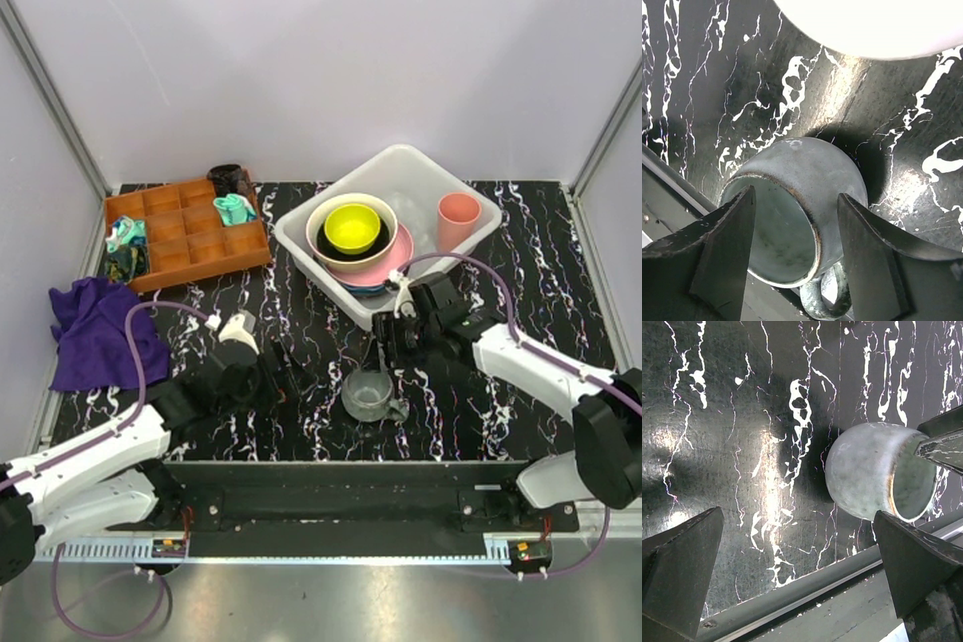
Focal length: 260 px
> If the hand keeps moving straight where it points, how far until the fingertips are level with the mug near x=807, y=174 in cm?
1.3
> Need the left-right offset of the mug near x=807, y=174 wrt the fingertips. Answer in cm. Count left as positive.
-0.8
